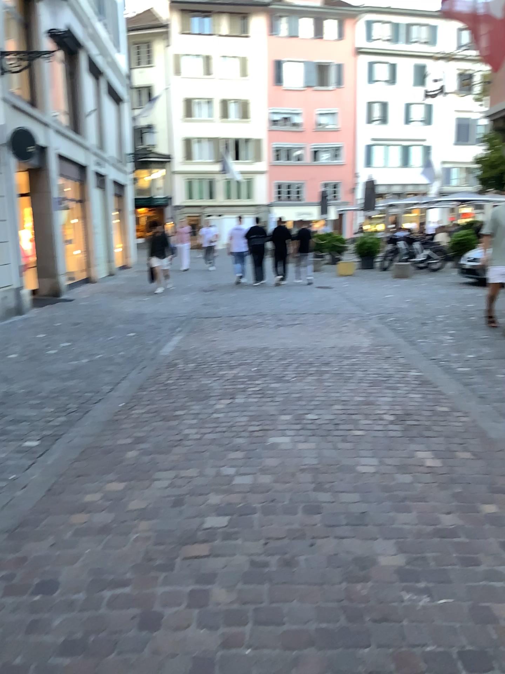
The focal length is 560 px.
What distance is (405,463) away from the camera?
3.07 m

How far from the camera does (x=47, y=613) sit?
1.93 meters

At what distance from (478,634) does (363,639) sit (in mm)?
375

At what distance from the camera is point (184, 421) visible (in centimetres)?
389

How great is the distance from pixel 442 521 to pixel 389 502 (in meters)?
0.25

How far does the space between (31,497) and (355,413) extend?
2.14 m

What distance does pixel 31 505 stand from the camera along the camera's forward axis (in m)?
2.79

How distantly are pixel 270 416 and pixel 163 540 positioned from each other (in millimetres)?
1655

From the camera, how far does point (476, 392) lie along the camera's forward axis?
4.40 meters

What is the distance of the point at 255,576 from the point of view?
2.08 meters

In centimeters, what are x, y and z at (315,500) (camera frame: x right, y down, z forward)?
(31, 81, 267)

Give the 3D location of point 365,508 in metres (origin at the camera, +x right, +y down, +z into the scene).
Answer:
(0.52, 0.82, 2.57)

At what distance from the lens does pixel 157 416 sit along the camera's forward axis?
4.04 m

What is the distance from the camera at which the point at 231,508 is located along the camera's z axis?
8.59 feet

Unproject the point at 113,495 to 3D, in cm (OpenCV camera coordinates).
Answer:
(-70, 84, 284)

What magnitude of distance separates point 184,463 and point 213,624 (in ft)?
4.50

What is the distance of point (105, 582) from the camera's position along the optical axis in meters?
2.10
